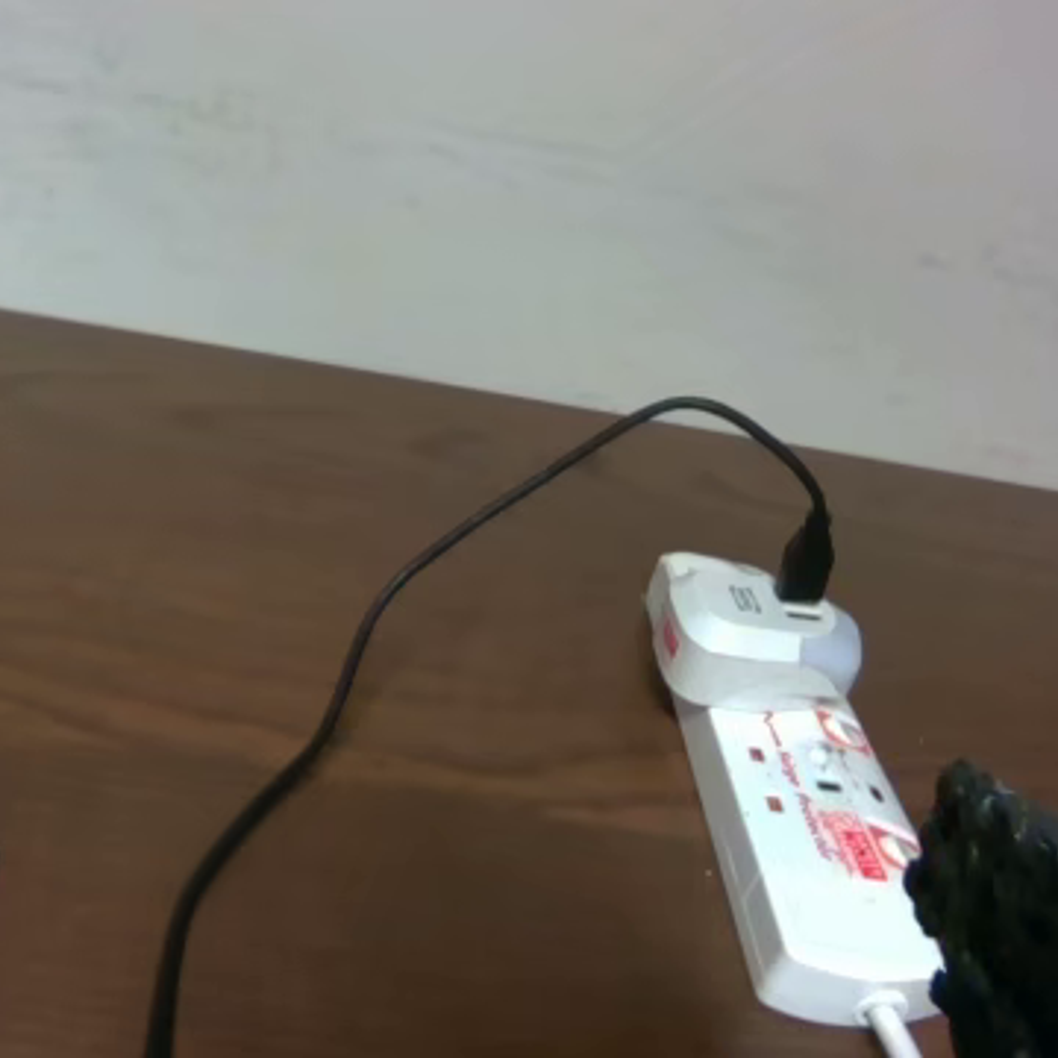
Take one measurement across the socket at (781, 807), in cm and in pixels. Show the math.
Real size: about 6.3 cm
Edges: (710, 828), (885, 777)
Size in pixels = sqrt((885 - 710)^2 + (828 - 777)^2) = 182 px
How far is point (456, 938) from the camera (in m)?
0.274
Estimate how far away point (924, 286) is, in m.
0.576
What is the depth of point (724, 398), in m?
0.619
